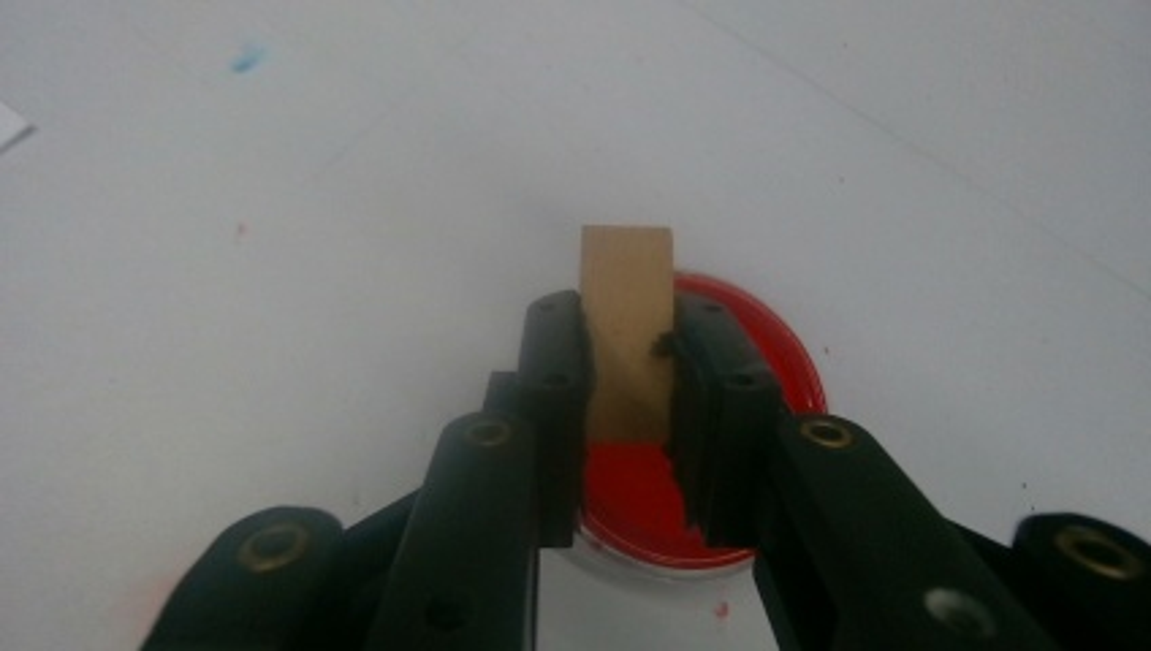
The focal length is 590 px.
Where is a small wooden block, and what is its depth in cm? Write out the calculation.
Location: (625, 267)
Edge pixels: (627, 229), (627, 440)
Size in pixels = 440 − 229 = 211 px
Physical size ≈ 3.4 cm
Depth = focal length × physical size / size in pixels = 590 × 3.4 / 211 = 9.5 cm
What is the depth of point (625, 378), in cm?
9.6
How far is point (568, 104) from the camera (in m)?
0.195
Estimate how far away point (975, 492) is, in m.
0.169
